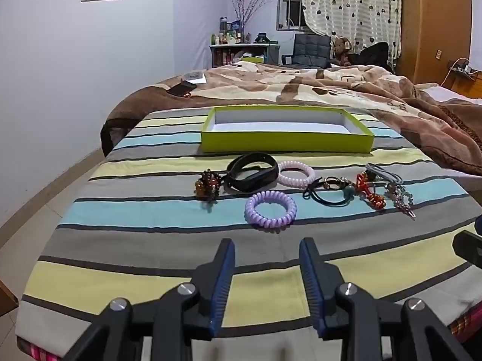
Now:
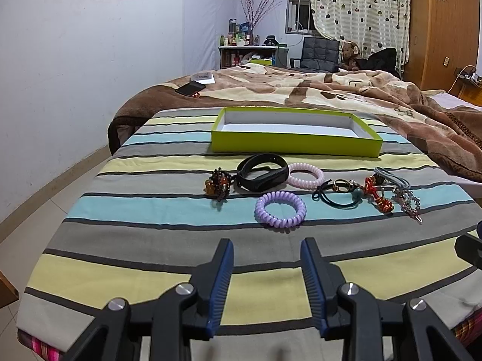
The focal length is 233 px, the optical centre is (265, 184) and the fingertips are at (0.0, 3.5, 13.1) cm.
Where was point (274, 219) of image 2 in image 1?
[264, 219]
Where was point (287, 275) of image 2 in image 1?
[278, 275]
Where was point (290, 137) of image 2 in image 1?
[281, 135]
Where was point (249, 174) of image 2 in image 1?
[238, 174]
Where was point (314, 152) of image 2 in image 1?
[306, 150]
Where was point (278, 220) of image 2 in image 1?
[268, 220]
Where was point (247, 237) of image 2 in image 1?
[239, 237]
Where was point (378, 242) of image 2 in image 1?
[370, 240]
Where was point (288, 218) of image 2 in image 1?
[278, 217]
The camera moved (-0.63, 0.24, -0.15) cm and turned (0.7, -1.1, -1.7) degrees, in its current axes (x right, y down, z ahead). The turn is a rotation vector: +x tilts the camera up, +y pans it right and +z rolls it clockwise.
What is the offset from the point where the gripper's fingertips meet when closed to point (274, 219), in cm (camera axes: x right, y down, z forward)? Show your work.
Same point in image 1: (264, 219)
Lens distortion: small
With the camera's turn undone = (264, 219) rotated by (-0.7, 1.1, 1.7) degrees = (267, 222)
Parallax in x = 267 - 274 = -7 px, too small to triangulate
Estimated depth ≈ 21.9 cm
Right of the camera = (x - centre x) * depth / focal length = (274 - 265) * 21.9 / 233 = 0.8 cm
Down from the camera = (y - centre y) * depth / focal length = (219 - 184) * 21.9 / 233 = 3.3 cm
From the fingertips = (right, down, depth) - fingertips = (0.8, 3.3, 21.9) - (0.0, 3.5, 13.1) = (0.8, -0.2, 8.8) cm
Would the fingertips close on that exact spot? no
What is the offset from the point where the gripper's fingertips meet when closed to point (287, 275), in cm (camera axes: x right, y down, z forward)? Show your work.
Same point in image 1: (278, 275)
Lens distortion: small
With the camera's turn undone = (278, 275) rotated by (-0.7, 1.1, 1.7) degrees = (280, 279)
Parallax in x = 280 - 287 = -7 px, too small to triangulate
Estimated depth ≈ 17.3 cm
Right of the camera ≈ 1.7 cm
Down from the camera ≈ 7.1 cm
From the fingertips = (right, down, depth) - fingertips = (1.7, 7.1, 17.3) - (0.0, 3.5, 13.1) = (1.7, 3.6, 4.2) cm
Would the fingertips close on that exact spot? no
